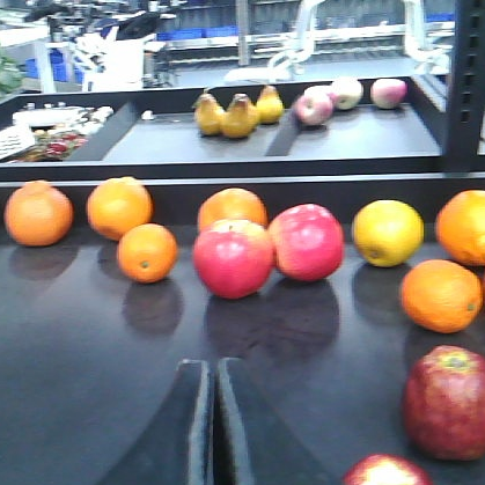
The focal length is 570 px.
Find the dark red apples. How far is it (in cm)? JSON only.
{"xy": [452, 402], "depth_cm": 41.0}
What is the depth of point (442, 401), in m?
0.41
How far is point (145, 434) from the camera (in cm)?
8.6
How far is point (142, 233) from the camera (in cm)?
73.1
